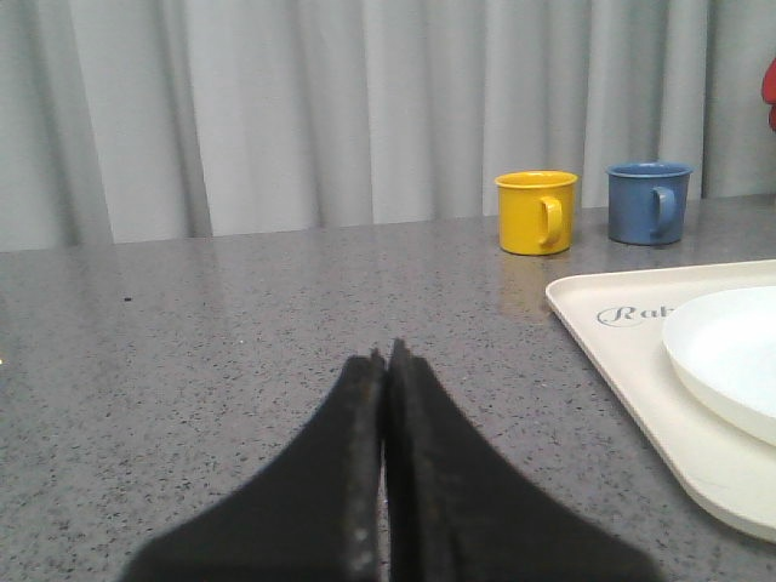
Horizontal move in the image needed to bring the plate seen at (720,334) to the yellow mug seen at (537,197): left.
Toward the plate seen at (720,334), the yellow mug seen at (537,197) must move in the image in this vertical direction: down.
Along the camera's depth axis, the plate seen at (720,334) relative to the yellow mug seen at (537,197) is closer.
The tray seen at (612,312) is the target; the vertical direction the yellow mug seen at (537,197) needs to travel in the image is down.
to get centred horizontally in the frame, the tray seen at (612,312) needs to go left.
